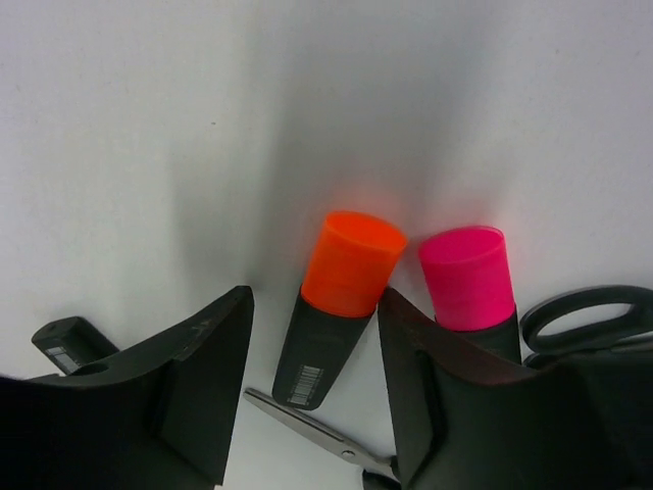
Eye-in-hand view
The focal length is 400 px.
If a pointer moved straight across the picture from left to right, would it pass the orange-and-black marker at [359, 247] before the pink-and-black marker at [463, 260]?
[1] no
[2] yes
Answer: [2] yes
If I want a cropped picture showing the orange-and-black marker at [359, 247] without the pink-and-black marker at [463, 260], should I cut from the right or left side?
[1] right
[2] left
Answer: [1] right
